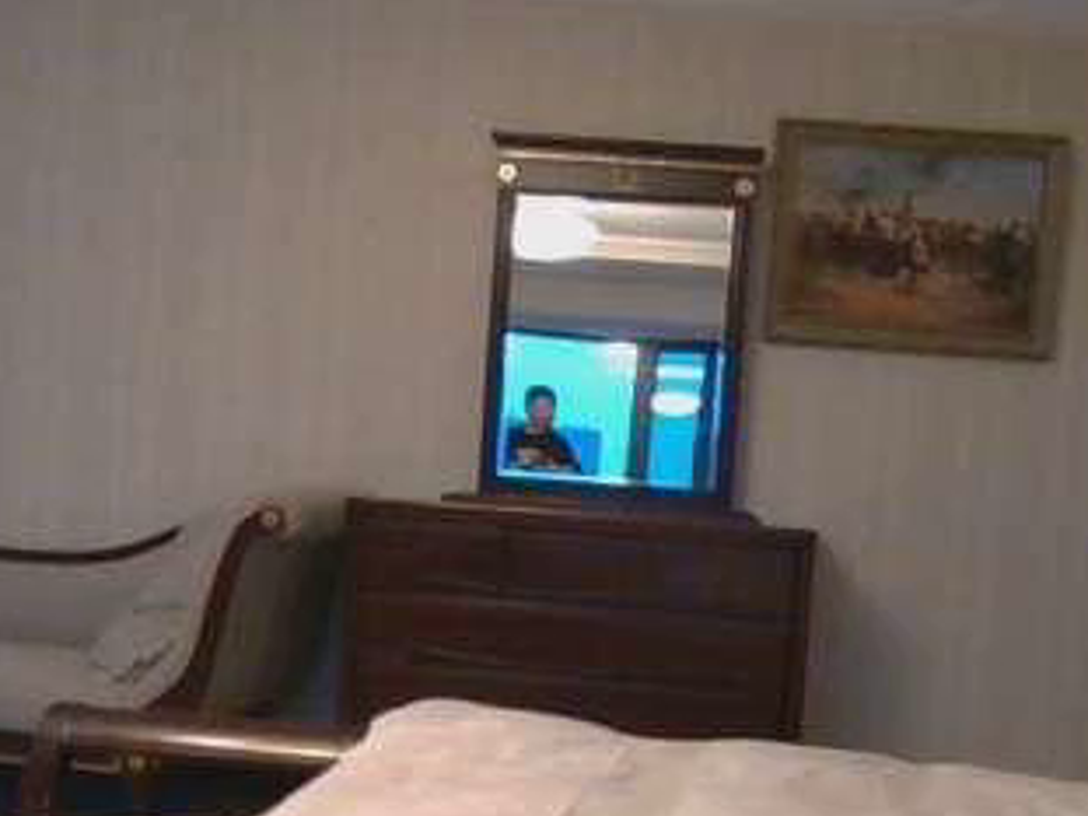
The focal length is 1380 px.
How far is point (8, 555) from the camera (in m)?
3.673
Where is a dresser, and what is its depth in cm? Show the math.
Location: (627, 621)
Edges: (342, 606), (807, 631)
Size in pixels = √((807 − 342)² + (631 − 606)²) = 466 px
Real size ≈ 110.6 cm
Depth = focal length × real size / size in pixels = 1380 × 110.6 / 466 = 327.5 cm
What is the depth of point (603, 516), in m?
3.255
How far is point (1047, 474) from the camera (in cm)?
369.7
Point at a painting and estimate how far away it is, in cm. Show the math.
Location: (914, 236)
Edges: (779, 230), (1061, 249)
Size in pixels = √((1061 − 779)² + (249 − 230)²) = 283 px
Real size ≈ 75.3 cm
Depth = focal length × real size / size in pixels = 1380 × 75.3 / 283 = 367.2 cm
